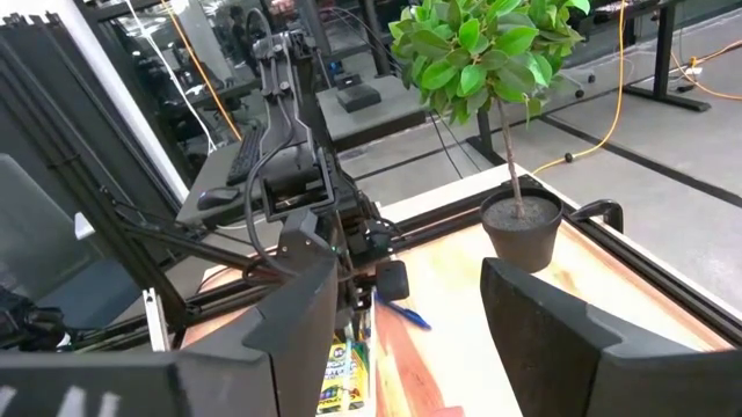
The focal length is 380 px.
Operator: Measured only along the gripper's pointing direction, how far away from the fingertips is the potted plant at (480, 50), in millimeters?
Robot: 317 mm.
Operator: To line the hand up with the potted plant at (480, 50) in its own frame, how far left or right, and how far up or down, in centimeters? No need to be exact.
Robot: Shift 9 cm to the right and 7 cm up.
